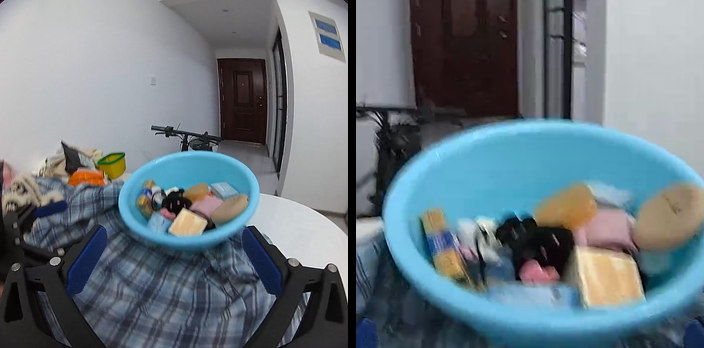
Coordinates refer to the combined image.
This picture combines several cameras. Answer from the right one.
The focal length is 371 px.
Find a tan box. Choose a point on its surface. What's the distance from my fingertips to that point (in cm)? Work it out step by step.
Where the fingertips would meet: pixel (529, 306), depth ≈ 13.1 cm
Tan box: pixel (606, 279), depth ≈ 29.3 cm
Forward = object depth - fingertip depth = 29.3 - 13.1 = 16.2 cm
Right of the fingertips ≈ 6.1 cm
Down from the fingertips ≈ 2.1 cm
Straight-line distance = √(forward² + right² + down²) = √(16.2² + 6.1² + 2.1²) = 17.4 cm
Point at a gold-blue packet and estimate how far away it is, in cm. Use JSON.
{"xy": [441, 246], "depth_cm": 30.7}
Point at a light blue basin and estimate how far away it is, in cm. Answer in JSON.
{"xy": [531, 327], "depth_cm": 20.9}
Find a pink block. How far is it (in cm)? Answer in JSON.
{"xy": [606, 235], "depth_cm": 33.2}
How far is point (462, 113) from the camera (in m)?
1.098
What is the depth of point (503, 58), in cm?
394.2
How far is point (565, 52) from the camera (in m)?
2.433
